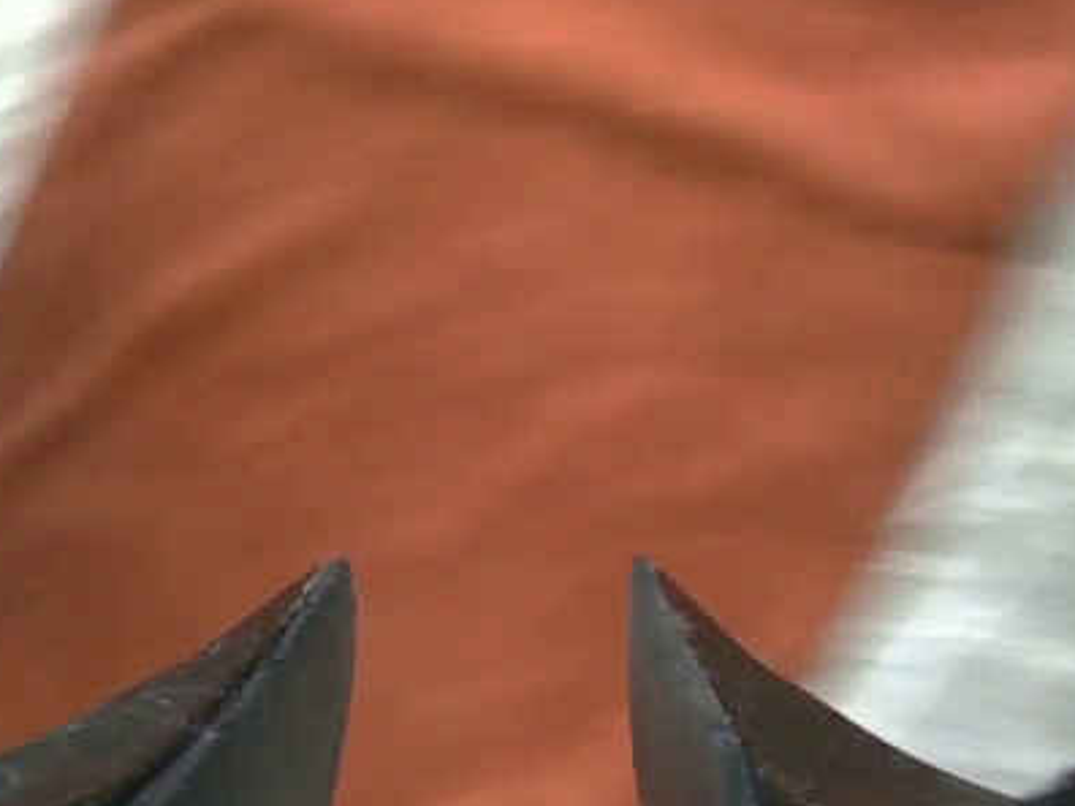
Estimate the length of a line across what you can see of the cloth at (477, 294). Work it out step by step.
Real size ≈ 27.0 cm
Endpoints: (82, 80), (881, 514)
Size in the image = √((881 - 82)² + (514 - 80)²) = 909 px
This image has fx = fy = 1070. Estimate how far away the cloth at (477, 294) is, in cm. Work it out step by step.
Distance = focal length · real size / size in the image = 1070 · 27.0 / 909 = 31.8 cm
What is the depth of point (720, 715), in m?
0.091
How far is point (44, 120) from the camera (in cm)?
33.3
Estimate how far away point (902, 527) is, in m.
0.277
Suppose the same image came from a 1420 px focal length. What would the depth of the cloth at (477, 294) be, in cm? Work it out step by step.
Distance = focal length · real size / size in the image = 1420 · 27.0 / 909 = 42.2 cm
